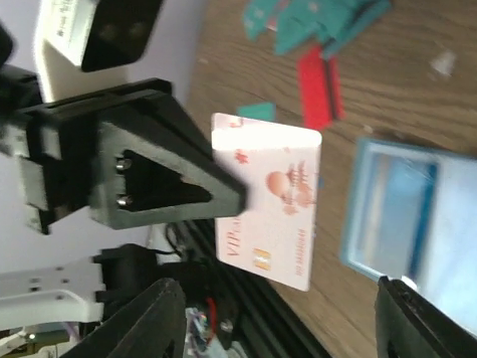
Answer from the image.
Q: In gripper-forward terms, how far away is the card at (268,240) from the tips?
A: Estimated 3.5 inches.
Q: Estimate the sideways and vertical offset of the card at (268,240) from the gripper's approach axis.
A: Move the gripper 0.2 inches to the left and 1.8 inches down.
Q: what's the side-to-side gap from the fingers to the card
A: Just about 0.2 inches to the left.
